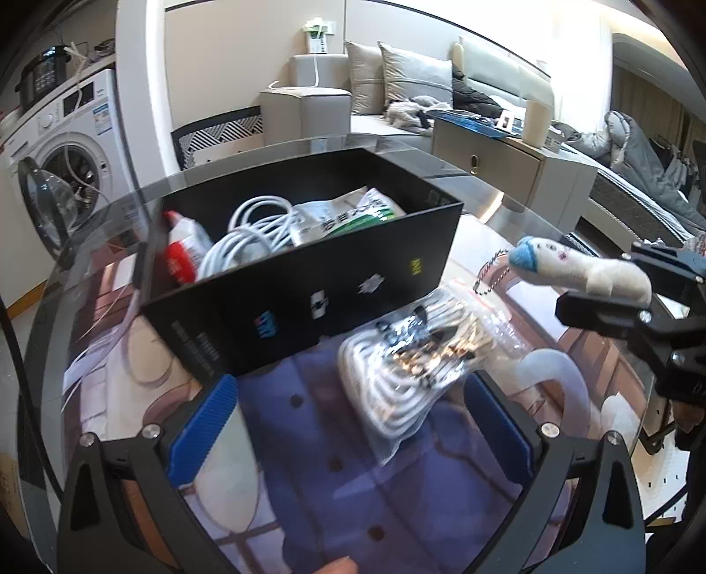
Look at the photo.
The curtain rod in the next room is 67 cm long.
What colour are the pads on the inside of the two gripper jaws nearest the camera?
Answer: Blue
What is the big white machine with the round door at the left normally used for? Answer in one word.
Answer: Laundry
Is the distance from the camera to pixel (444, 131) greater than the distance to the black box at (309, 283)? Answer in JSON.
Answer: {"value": true}
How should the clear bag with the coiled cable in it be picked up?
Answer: Grip the bag around the coil, gently
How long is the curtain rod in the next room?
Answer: The curtain rod in the next room is 67 cm long.
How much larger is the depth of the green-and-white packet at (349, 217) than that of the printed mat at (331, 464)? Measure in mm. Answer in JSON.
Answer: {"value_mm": 52}
